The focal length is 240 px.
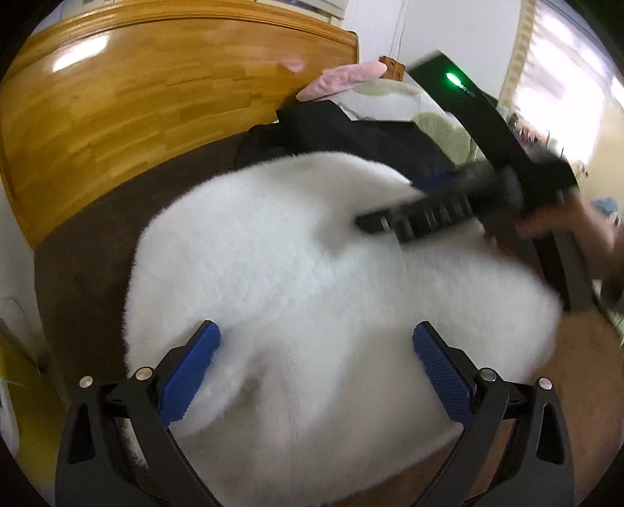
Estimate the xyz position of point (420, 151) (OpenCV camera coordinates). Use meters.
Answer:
(0.256, -0.253, 0.493)

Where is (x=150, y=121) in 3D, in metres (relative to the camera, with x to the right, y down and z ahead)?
(-0.377, -0.312, 0.389)

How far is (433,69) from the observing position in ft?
0.326

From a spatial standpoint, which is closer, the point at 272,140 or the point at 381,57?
the point at 272,140

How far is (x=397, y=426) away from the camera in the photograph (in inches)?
3.14

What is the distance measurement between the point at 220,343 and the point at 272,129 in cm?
55.5

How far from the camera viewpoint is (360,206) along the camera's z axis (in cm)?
16.4

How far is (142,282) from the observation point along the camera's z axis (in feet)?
0.393

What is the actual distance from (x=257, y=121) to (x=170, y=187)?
421 millimetres

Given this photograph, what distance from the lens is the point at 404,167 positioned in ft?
1.535

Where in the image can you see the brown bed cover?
(89, 249)

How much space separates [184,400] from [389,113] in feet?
2.401

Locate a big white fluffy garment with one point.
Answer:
[296, 253]

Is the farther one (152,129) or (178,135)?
(178,135)

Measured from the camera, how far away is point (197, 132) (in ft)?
1.712

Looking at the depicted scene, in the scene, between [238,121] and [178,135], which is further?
[238,121]

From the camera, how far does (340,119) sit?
1.517 feet

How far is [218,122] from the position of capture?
0.561m

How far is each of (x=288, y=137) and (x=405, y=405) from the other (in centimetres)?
51.3
